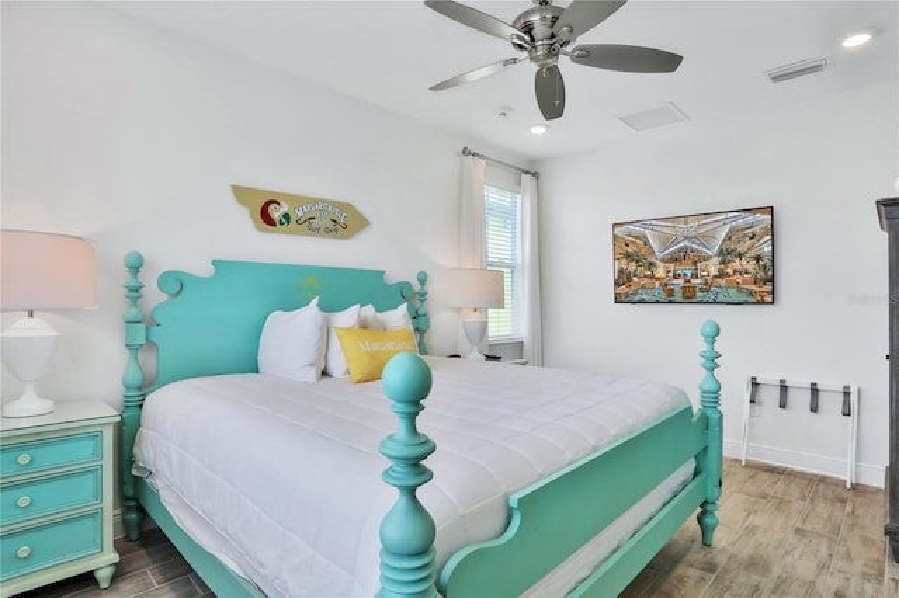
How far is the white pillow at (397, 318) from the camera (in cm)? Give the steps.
Edges: (377, 317), (411, 317)
True size ≈ 22.2 cm
Size in pixels = 411 − 377 = 34 px
Focal length ≈ 490 px
Distance from the camera = focal length × true size / size in pixels = 490 × 22.2 / 34 = 319.9 cm
